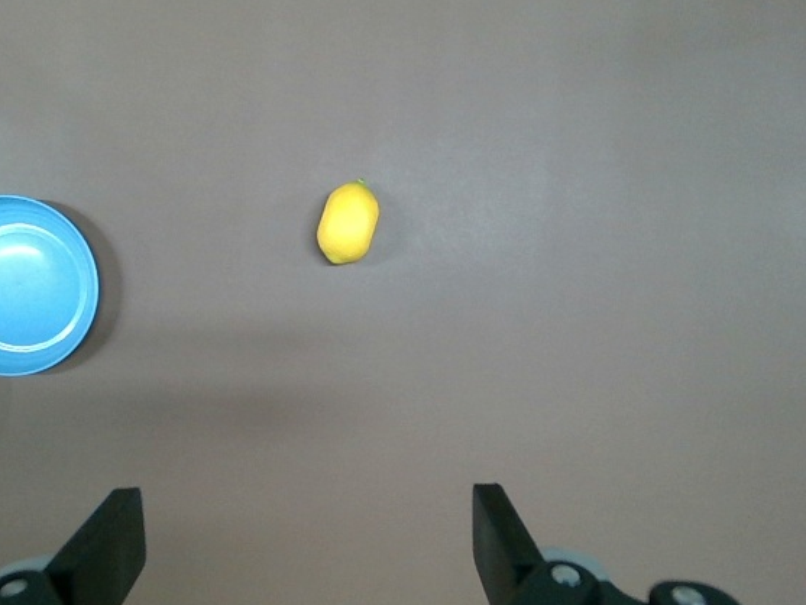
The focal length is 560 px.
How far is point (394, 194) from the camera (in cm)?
61.7
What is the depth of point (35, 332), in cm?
61.9
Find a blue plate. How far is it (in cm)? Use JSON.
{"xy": [6, 265], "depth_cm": 61.5}
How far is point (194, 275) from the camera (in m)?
0.624
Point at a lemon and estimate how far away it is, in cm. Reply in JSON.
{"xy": [350, 210], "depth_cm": 56.0}
